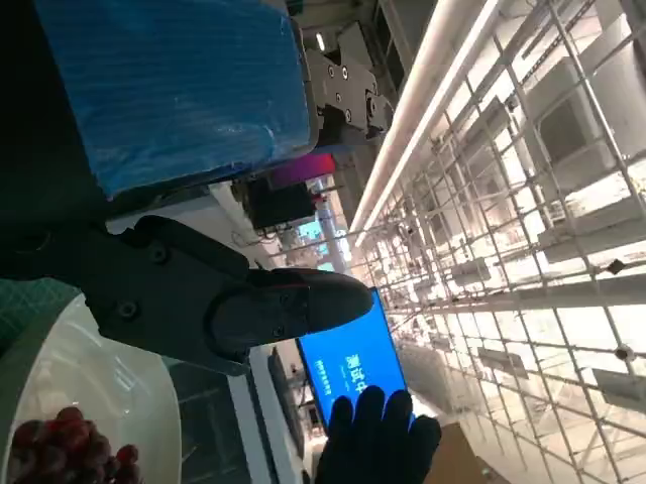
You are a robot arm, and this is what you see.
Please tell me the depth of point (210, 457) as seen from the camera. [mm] Close to 1561 millimeters.
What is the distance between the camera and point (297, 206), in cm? The depth is 278.8 centimeters.
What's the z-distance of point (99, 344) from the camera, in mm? 376 millimeters from the camera.
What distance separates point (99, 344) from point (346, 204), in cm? Close to 571.1 centimeters.
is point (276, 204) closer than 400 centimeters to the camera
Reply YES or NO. YES
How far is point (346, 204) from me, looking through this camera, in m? I'd say 6.012 meters.
